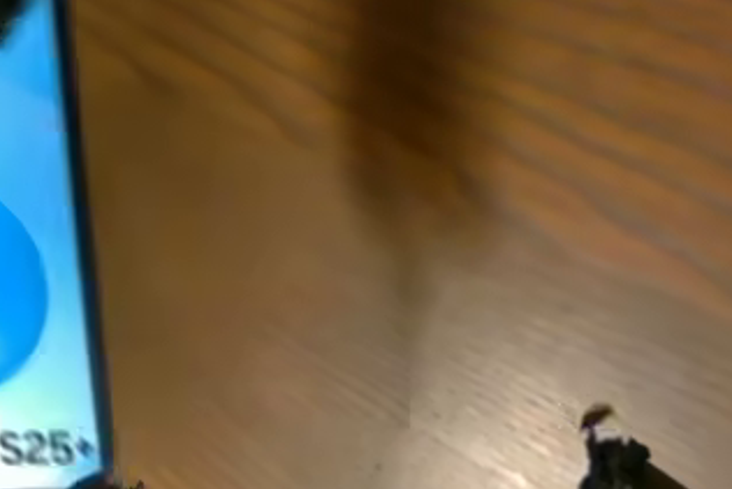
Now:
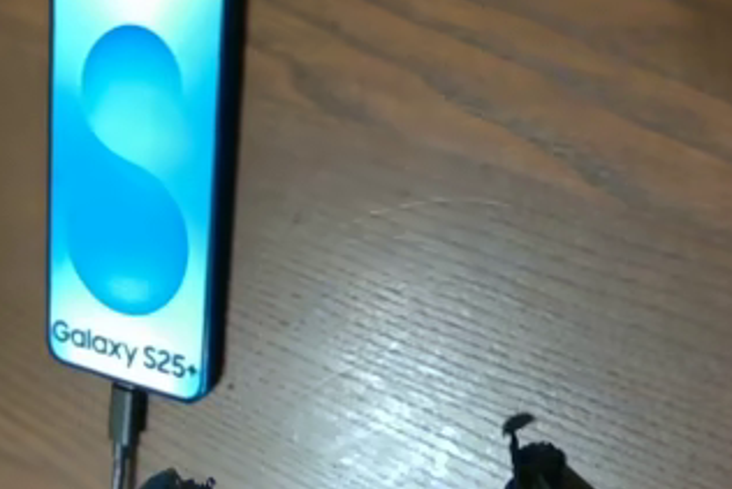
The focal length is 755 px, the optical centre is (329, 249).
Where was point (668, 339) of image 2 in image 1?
out of view
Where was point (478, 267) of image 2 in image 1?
[632, 386]
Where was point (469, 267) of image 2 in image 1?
[622, 385]
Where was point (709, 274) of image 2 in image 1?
out of view
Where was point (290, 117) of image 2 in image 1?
[457, 225]
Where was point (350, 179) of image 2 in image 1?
[511, 288]
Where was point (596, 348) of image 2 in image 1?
out of view
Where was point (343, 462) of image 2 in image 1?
out of view
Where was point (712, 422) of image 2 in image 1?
out of view
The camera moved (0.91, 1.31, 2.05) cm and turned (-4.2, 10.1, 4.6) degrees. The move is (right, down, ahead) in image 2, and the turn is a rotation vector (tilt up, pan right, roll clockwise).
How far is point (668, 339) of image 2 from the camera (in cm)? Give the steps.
In image 1: out of view, so can't triangulate
Estimated depth ≈ 21.0 cm
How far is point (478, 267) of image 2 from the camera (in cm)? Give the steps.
In image 1: (632, 386)
Lens distortion: small
Without the rotation = (632, 386) rotated by (4.2, -10.1, -4.6) degrees = (491, 306)
Disparity in y = 306 - 267 = 39 px
Pixels from centre = 306 - 249 = 57 px
Depth = (focal length · move down - pixels from centre · move ahead) / disparity = (755 · 1.31 - 57 · 2.05) / 39 = (989.05 - 116.85) / 39 = 872.2 / 39 = 22.4 cm
